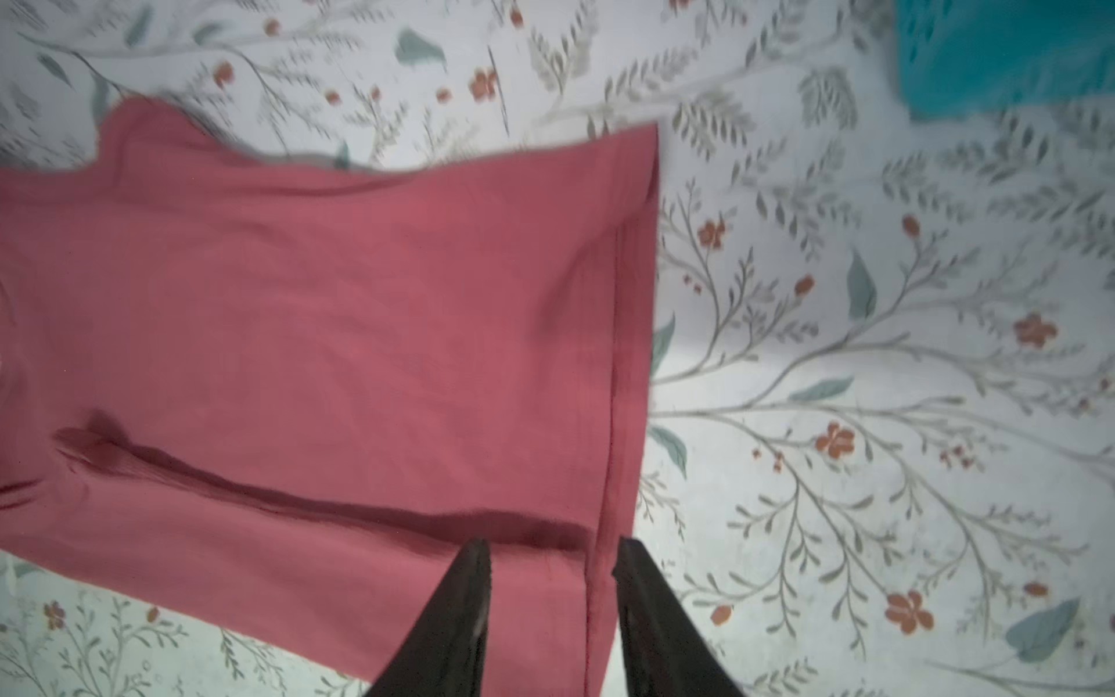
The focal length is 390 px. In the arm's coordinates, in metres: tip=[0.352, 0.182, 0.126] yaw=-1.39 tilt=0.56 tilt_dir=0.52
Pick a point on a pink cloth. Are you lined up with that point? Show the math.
Pink cloth: at (350, 361)
Going straight down, the gripper lands at: (592, 459)
Gap right in the picture ≈ -0.136 m
Gap up in the picture ≈ 0.046 m
Picture right, in the arm's axes = (cos(yaw), sin(yaw)) = (cos(-1.39), sin(-1.39)) = (0.180, -0.984)
Picture up, in the arm's axes = (-sin(yaw), cos(yaw)) = (0.984, 0.180)
Move = gap right · picture right + gap up · picture up = -0.136 · (0.180, -0.984) + 0.046 · (0.984, 0.180) = (0.021, 0.142) m
Target = tip + move = (0.352, 0.182) + (0.021, 0.142) = (0.373, 0.324) m
Distance to move = √(0.021² + 0.142²) = 0.144 m
Lined up (within 0.02 m)? 0.144 ≥ 0.02, so no
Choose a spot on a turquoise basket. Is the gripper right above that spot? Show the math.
Turquoise basket: at (985, 54)
Going straight down, the gripper lands at: (592, 459)
Gap right in the picture ≈ 0.137 m
Gap up in the picture ≈ 0.141 m
Picture right, in the arm's axes = (cos(yaw), sin(yaw)) = (cos(-1.39), sin(-1.39)) = (0.180, -0.984)
Picture up, in the arm's axes = (-sin(yaw), cos(yaw)) = (0.984, 0.180)
Move = gap right · picture right + gap up · picture up = 0.137 · (0.180, -0.984) + 0.141 · (0.984, 0.180) = (0.163, -0.109) m
Target = tip + move = (0.352, 0.182) + (0.163, -0.109) = (0.515, 0.073) m
Distance to move = √(0.163² + (-0.109)²) = 0.196 m
Lined up (within 0.02 m)? 0.196 ≥ 0.02, so no
